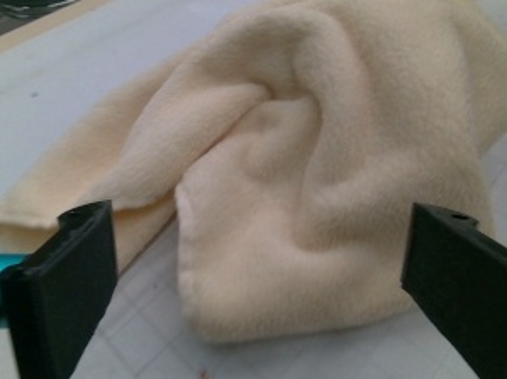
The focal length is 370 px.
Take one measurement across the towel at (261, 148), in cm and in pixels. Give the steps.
Real span ≈ 17.4 cm
Edges: (193, 44), (374, 320)
Apparent span = √((374 − 193)² + (320 − 44)²) = 330 px
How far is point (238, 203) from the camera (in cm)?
18.4
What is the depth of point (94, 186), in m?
0.19
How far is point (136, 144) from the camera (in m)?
0.20
